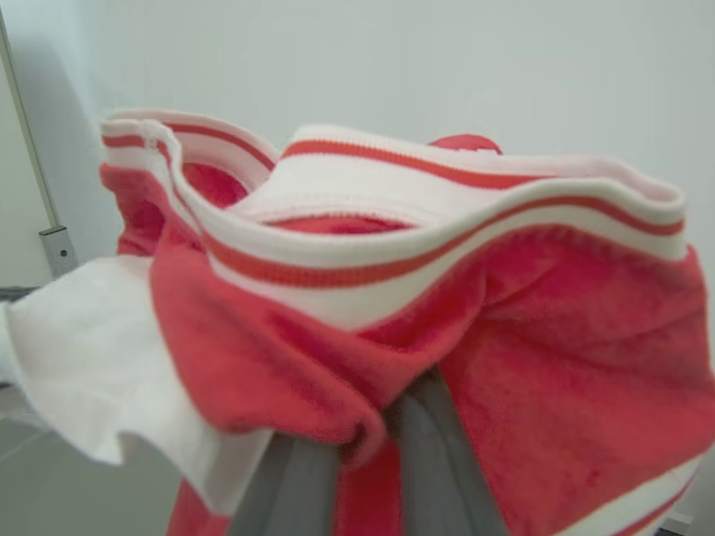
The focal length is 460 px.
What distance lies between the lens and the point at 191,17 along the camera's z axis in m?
0.688

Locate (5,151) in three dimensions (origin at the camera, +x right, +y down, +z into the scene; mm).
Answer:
(-565, -188, 736)

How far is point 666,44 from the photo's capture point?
0.393m

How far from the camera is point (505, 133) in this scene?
50.0cm

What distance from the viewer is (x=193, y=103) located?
2.461 feet

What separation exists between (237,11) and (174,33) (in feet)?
0.467

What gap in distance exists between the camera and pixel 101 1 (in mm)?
781

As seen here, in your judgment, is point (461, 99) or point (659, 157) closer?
point (659, 157)

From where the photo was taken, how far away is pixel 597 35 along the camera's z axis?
420 millimetres

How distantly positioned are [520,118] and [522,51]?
67mm

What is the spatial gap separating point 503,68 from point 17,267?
31.50 inches

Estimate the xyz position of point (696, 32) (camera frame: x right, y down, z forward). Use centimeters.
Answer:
(30.0, -21.0, 37.8)

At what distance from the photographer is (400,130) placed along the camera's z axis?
1.872 feet

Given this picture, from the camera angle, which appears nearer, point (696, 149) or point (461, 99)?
point (696, 149)

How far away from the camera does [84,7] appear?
803mm

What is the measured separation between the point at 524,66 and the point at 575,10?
0.066 metres

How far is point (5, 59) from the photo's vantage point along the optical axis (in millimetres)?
663

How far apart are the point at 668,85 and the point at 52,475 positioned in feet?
3.622

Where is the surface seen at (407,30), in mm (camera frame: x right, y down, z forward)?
(58, -274, 519)

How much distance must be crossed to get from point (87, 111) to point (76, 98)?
0.098ft

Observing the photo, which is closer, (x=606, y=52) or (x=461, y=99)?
(x=606, y=52)
